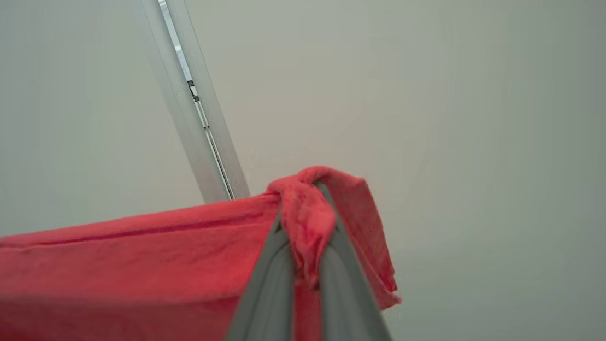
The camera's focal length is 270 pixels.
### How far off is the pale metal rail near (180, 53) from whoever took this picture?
approximately 0.426 m

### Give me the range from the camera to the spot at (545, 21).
approximately 0.352 m

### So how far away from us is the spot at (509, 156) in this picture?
approximately 0.393 m

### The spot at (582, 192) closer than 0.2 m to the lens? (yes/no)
no

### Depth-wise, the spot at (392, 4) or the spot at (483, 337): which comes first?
the spot at (392, 4)

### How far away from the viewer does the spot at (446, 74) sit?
approximately 0.383 m

